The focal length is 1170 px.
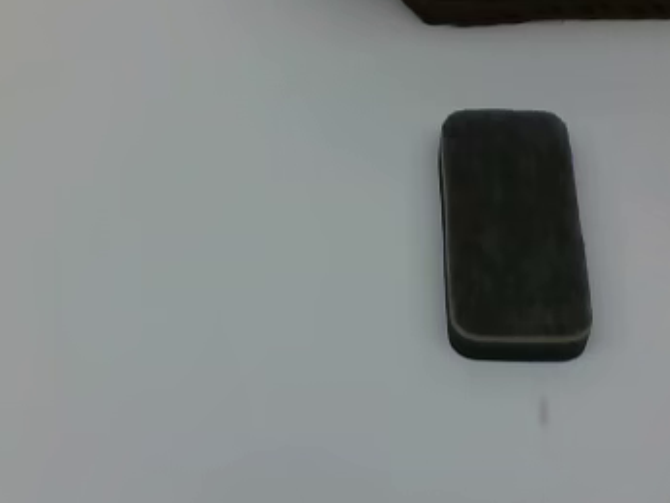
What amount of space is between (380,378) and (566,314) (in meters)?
0.069

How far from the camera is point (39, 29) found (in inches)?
20.70

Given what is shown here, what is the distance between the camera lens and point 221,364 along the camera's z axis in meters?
0.425

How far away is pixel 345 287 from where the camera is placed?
17.57 inches

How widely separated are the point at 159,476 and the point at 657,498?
0.167m

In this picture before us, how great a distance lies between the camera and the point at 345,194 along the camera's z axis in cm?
47.2

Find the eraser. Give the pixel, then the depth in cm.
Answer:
(516, 231), 44.3 cm

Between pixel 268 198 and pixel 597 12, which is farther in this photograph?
pixel 597 12

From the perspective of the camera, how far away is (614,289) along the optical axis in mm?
447

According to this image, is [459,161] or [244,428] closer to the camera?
[244,428]

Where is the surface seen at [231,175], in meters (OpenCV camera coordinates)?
(-0.042, -0.031, 0.478)

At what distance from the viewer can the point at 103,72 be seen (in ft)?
1.676

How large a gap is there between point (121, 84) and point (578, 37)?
0.201 m

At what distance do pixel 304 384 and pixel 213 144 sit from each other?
121mm

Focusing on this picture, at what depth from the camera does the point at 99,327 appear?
0.433m

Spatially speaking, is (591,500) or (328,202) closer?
(591,500)

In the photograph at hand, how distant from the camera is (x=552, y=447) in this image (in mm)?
408

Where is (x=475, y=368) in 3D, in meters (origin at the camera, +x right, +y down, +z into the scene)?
(0.051, 0.042, 0.426)
